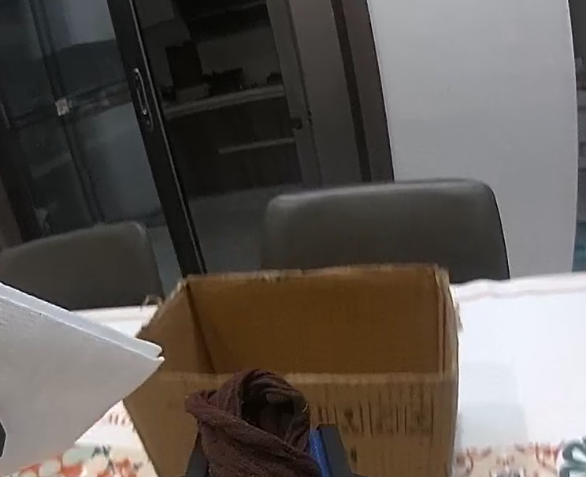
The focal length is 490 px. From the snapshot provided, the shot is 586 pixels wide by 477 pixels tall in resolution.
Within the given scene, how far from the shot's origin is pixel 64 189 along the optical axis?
1754 millimetres

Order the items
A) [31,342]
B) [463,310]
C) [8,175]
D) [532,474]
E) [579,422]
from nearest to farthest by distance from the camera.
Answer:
[31,342]
[532,474]
[579,422]
[463,310]
[8,175]

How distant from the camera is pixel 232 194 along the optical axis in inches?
142.94

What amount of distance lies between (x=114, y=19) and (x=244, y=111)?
1.983m

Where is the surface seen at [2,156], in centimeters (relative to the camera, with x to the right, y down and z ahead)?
(-115.9, -37.3, 170.3)

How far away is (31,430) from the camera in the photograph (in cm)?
14.4

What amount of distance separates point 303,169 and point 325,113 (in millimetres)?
236

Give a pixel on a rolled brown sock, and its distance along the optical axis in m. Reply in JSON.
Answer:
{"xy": [259, 464], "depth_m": 0.097}

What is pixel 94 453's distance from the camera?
443mm

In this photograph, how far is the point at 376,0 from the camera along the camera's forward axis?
4.029 ft

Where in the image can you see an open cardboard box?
(322, 370)

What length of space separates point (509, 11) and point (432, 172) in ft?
1.792

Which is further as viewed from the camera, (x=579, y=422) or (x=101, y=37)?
(x=101, y=37)

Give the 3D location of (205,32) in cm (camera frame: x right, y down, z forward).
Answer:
(-63.5, -157.9, 342.0)

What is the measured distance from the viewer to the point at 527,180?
1354 mm

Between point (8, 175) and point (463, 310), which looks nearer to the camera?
point (463, 310)

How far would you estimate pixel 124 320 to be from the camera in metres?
0.707

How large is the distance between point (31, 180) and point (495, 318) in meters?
1.807

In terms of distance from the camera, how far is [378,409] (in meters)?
0.268
